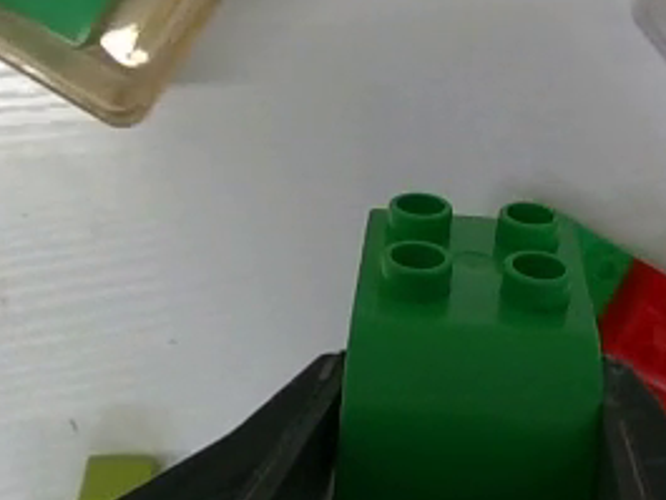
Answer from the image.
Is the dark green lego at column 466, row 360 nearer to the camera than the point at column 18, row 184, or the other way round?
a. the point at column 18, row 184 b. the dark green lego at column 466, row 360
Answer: b
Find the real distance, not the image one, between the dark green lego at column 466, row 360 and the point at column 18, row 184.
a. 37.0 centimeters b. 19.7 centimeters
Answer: b
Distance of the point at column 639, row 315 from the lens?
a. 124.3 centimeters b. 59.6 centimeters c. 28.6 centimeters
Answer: c
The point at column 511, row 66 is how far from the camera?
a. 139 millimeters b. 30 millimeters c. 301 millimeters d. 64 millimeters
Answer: c
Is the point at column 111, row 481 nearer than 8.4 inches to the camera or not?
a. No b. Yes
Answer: a
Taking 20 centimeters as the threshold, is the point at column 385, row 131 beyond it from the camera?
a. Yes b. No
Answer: a
